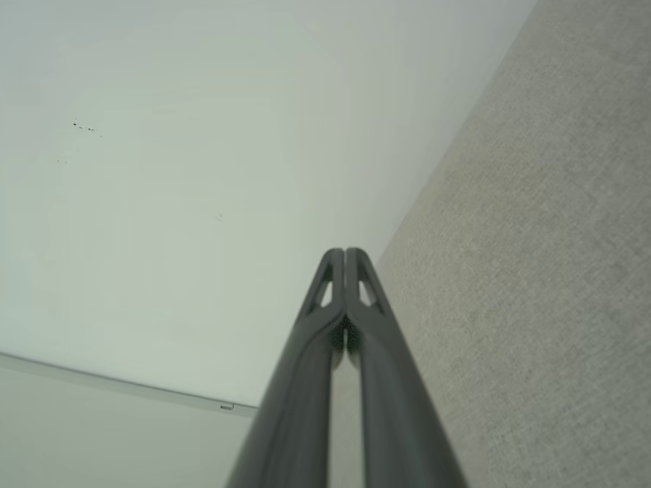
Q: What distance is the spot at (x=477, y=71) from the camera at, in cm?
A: Roughly 53.0 cm from the viewpoint.
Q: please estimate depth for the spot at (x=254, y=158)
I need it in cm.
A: The camera is 63.2 cm from the spot at (x=254, y=158).
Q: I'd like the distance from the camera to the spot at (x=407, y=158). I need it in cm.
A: 61.6 cm from the camera.
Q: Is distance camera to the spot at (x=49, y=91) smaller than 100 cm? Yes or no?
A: yes
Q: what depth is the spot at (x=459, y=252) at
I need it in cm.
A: Approximately 29.1 cm.
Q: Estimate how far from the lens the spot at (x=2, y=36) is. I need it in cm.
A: The spot at (x=2, y=36) sits about 52.9 cm away.
